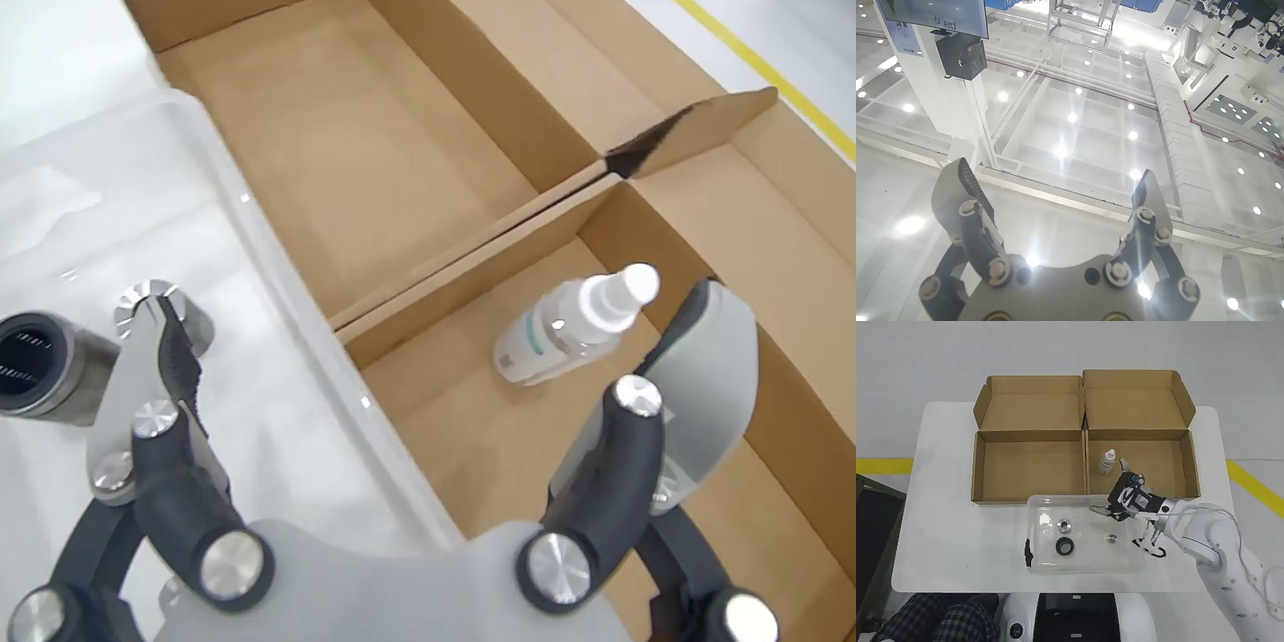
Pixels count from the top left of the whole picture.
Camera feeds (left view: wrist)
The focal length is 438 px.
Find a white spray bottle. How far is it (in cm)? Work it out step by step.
Pixel: (567, 336)
Endpoints: (560, 284), (593, 361)
Span in pixels = √((593 - 560)² + (361 - 284)²) = 84 px
Physical span ≈ 4.0 cm
Depth = focal length · physical span / span in pixels = 438 · 4.0 / 84 = 20.9 cm
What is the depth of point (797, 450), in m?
0.25
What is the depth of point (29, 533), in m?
0.23
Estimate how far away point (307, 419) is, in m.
0.27
